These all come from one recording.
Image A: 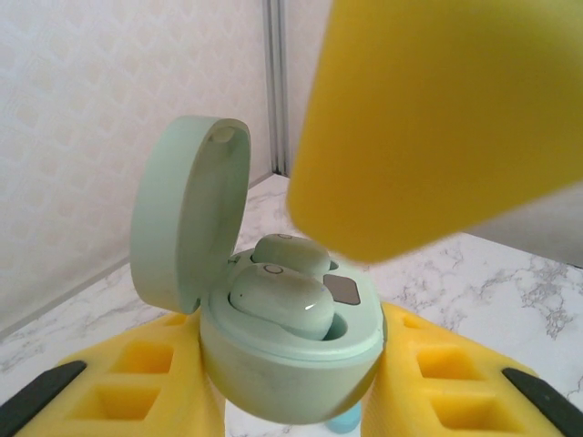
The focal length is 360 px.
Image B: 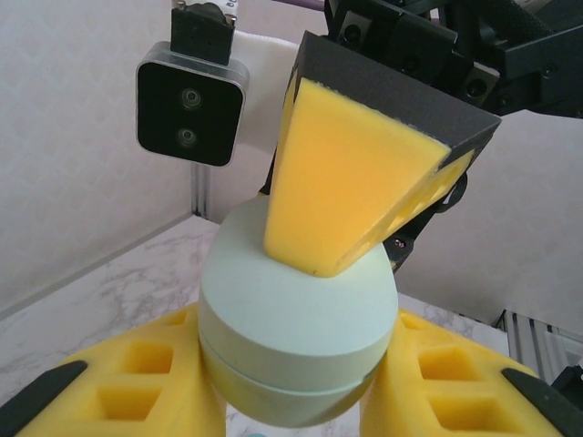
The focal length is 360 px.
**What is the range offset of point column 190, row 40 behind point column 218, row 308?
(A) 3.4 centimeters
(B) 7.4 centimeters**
B

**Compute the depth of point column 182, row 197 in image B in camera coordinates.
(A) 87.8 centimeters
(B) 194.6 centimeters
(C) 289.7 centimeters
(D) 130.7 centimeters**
A

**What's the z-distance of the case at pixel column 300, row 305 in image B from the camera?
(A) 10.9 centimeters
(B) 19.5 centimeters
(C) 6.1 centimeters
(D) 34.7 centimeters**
C

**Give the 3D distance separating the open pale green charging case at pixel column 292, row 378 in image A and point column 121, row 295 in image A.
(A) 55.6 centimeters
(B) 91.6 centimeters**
A

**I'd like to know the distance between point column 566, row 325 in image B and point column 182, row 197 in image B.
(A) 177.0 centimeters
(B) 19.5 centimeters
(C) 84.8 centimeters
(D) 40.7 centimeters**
C

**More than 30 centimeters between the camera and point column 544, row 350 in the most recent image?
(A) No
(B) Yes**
B

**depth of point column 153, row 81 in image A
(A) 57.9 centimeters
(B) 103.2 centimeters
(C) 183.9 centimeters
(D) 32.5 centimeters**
A

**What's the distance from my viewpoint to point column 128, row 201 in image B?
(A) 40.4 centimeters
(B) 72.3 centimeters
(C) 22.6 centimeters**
B

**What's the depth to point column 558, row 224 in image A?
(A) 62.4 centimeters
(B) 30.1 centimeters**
A

